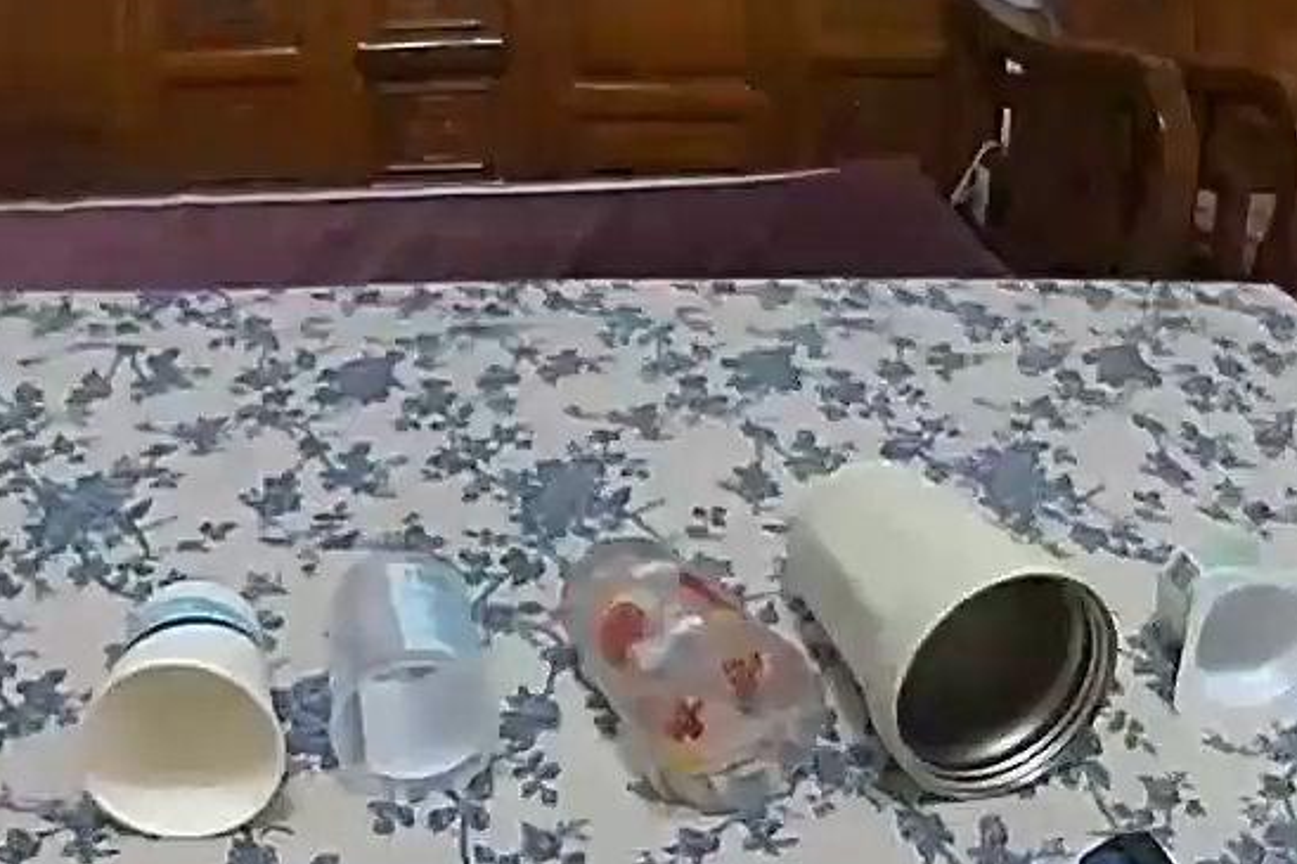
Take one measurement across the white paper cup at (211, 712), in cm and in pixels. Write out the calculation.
Physical size ≈ 6.5 cm
Opposite edges: (88, 712), (278, 712)
Size in the image = 278 - 88 = 190 px
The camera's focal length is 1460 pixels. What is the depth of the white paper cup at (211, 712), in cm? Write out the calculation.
Distance = focal length · physical size / size in the image = 1460 · 6.5 / 190 = 49.9 cm
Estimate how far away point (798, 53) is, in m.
1.540
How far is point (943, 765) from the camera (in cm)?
50.2
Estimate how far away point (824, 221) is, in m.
1.399
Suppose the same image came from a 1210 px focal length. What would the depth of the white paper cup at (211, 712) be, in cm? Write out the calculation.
Distance = focal length · physical size / size in the image = 1210 · 6.5 / 190 = 41.4 cm
